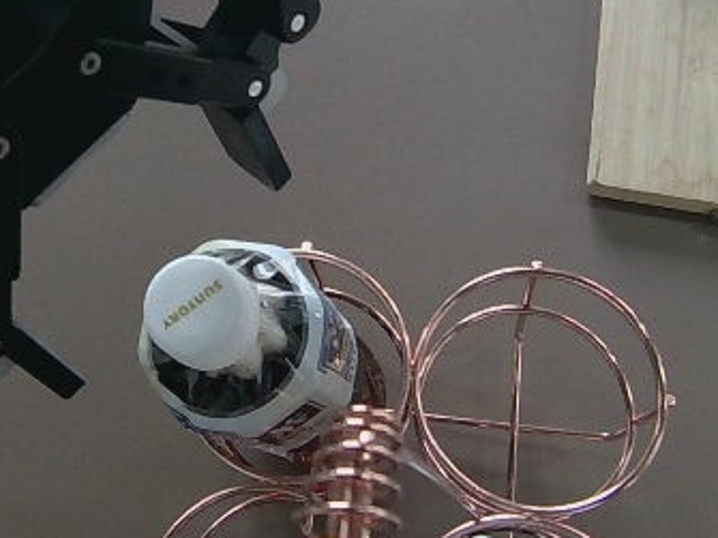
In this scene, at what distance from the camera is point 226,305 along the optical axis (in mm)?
292

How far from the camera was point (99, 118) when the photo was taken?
207mm

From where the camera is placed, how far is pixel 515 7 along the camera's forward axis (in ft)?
1.80

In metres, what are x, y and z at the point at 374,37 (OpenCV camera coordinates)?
(0.008, -0.126, 0.539)

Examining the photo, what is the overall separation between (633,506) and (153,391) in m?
0.23

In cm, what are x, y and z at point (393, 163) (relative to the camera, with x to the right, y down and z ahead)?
(1.8, -5.5, 52.0)

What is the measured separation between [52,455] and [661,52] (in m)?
0.37

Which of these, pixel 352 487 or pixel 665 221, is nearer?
pixel 352 487

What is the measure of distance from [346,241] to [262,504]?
0.14 meters

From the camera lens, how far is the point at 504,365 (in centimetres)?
49.5

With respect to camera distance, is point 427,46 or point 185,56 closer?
point 185,56

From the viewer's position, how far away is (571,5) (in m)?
0.55

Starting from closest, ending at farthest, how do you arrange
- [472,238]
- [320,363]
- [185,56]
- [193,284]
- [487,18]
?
[185,56] < [193,284] < [320,363] < [472,238] < [487,18]

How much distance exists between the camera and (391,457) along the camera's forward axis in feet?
1.23

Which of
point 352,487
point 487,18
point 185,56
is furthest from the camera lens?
point 487,18

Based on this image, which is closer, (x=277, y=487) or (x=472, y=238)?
(x=277, y=487)

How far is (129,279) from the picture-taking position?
49.6 cm

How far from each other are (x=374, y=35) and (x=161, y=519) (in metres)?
0.27

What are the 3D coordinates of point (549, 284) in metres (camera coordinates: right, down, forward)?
(0.093, 0.007, 0.507)

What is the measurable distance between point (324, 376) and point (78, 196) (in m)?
0.23

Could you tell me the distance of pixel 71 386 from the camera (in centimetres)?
26.4

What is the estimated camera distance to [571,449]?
48.5 centimetres
